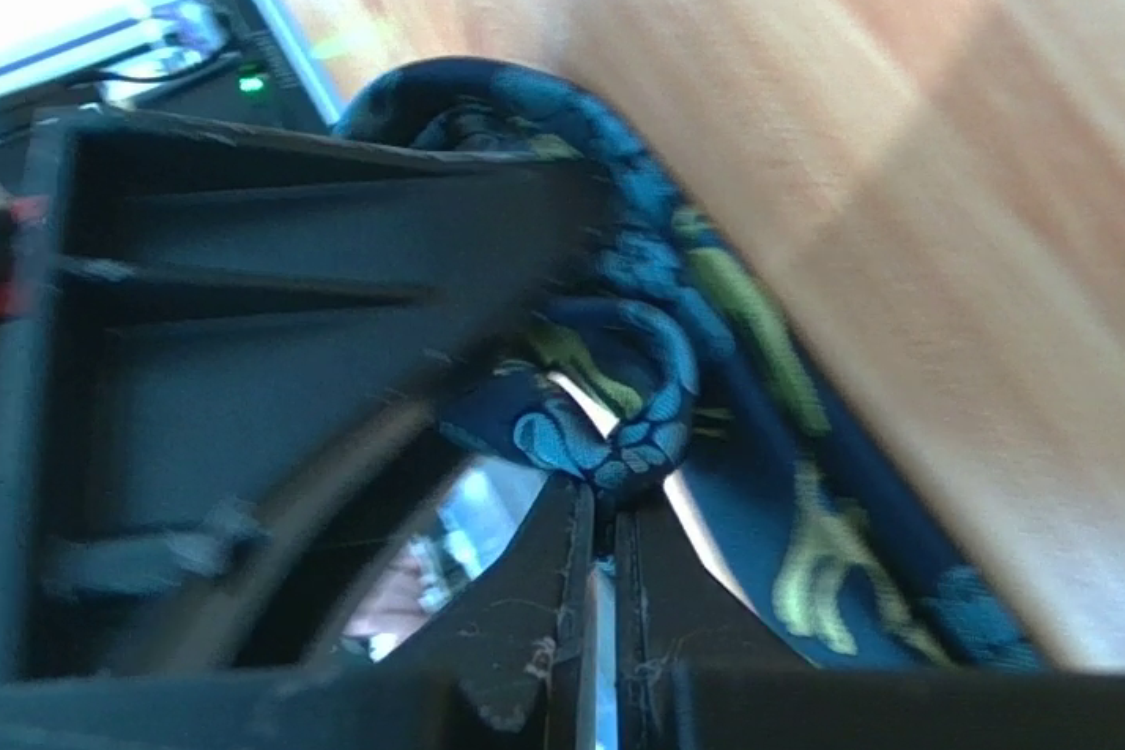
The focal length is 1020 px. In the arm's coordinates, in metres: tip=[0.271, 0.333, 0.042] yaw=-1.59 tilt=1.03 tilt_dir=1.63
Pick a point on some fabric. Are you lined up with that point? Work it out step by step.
Fabric: at (673, 344)
Spot straight below the gripper: (708, 447)
Error right in the image ≈ -0.012 m
Error up in the image ≈ 0.013 m
Image right, in the arm's axes = (cos(yaw), sin(yaw)) = (cos(-1.59), sin(-1.59)) = (-0.019, -1.000)
Image up, in the arm's axes = (-sin(yaw), cos(yaw)) = (1.000, -0.019)
Move = error right * image right + error up * image up = -0.012 * (-0.019, -1.000) + 0.013 * (1.000, -0.019) = (0.013, 0.012) m
Target = tip + move = (0.271, 0.333) + (0.013, 0.012) = (0.284, 0.345) m
Distance to move = sqrt(0.013^2 + 0.012^2) = 0.018 m
Lined up (within 0.02 m)? 0.018 < 0.02, so yes
